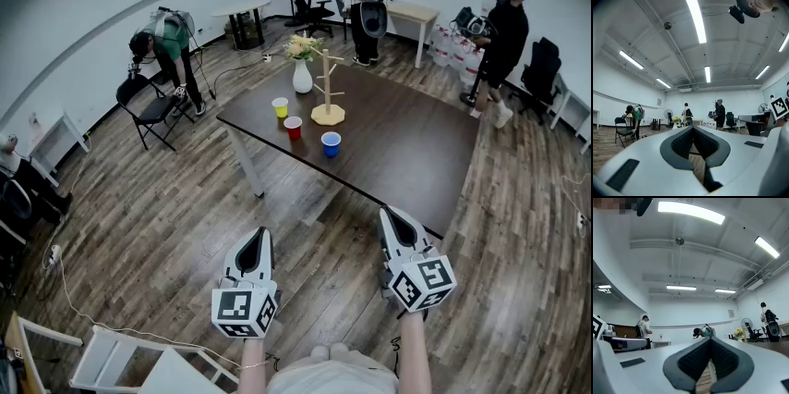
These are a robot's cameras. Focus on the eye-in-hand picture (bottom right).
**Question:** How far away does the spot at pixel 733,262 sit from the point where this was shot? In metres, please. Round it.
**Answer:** 2.34m

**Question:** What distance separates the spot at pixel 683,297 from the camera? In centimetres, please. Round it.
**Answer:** 447cm

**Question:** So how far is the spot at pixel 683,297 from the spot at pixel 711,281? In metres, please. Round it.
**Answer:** 1.90m

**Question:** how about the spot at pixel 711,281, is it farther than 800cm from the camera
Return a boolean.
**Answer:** False

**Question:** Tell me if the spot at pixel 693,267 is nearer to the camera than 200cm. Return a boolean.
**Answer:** False

